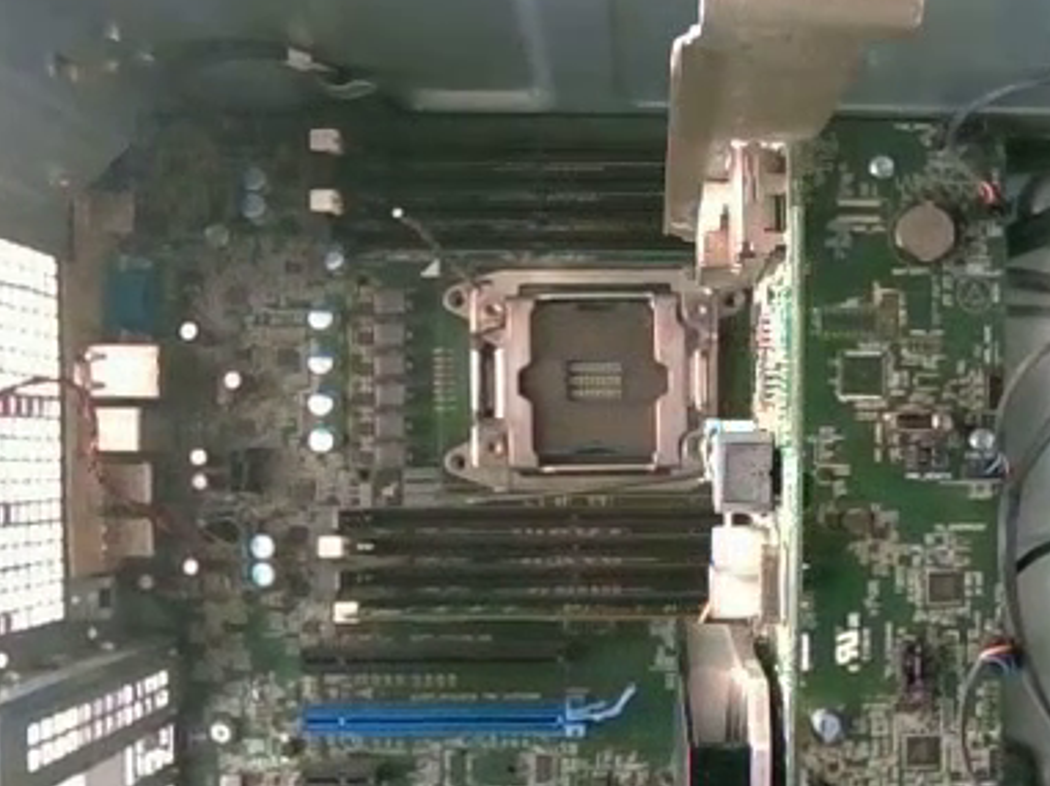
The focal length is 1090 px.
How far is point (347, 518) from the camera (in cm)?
36.3
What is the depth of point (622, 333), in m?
0.372
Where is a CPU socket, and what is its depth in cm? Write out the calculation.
Location: (597, 358)
Endpoints: (471, 380), (713, 380)
Size in the image = 713 - 471 = 242 px
Real size: about 8.2 cm
Depth = focal length * real size / size in the image = 1090 * 8.2 / 242 = 36.9 cm
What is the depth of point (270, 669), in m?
0.374
